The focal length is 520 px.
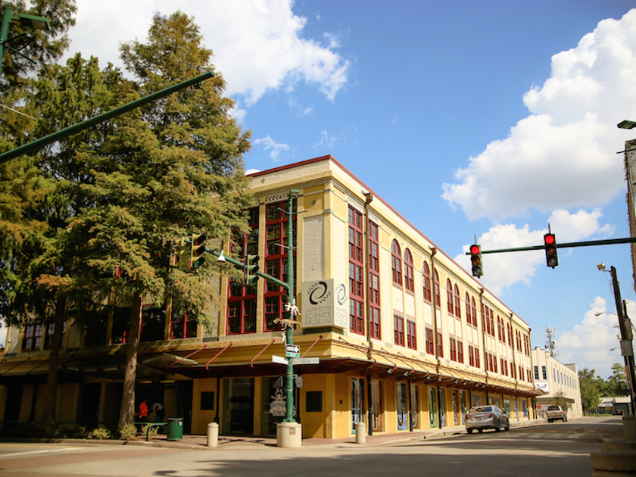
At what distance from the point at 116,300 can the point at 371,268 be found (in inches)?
589

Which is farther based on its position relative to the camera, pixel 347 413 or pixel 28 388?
pixel 28 388

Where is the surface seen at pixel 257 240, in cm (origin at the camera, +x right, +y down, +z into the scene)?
(-344, 11, 3013)

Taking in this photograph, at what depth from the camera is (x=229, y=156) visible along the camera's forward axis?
27.9 m

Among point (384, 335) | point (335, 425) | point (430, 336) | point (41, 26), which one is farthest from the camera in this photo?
point (430, 336)

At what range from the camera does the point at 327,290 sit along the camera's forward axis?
26.5 m

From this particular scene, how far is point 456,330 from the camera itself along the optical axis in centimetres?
4657

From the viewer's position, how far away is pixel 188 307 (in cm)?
2482

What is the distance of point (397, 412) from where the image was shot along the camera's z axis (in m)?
33.0

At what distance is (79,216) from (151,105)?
23.3ft

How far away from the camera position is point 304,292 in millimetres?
27292

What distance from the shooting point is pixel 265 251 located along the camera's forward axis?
29.6 meters

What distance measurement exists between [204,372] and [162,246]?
8.03 m

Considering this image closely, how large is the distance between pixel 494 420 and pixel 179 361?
60.5ft

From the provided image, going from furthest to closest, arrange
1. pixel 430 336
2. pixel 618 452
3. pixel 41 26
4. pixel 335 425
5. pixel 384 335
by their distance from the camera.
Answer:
pixel 430 336 > pixel 384 335 > pixel 335 425 > pixel 41 26 > pixel 618 452

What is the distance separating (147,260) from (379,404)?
1592 cm

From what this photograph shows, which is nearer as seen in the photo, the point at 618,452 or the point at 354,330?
the point at 618,452

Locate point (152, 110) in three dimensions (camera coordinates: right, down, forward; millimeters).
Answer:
(-8768, -6769, 28015)

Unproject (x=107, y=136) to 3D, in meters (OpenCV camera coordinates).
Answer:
(-10.80, -5.24, 27.22)

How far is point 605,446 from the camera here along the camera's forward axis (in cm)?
837

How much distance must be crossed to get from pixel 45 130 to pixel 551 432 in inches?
1247

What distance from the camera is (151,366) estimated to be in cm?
2797

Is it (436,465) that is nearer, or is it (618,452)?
(618,452)
